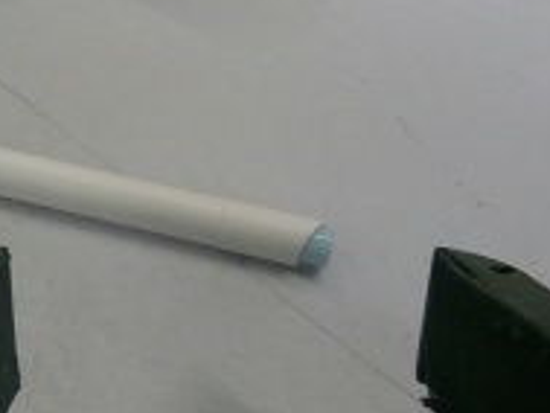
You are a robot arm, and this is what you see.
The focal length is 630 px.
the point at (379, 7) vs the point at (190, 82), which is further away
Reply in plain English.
The point at (379, 7) is further.
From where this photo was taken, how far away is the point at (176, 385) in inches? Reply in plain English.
That's 5.4 in.
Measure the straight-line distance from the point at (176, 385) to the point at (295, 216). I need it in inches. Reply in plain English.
About 2.1 in, straight-line.
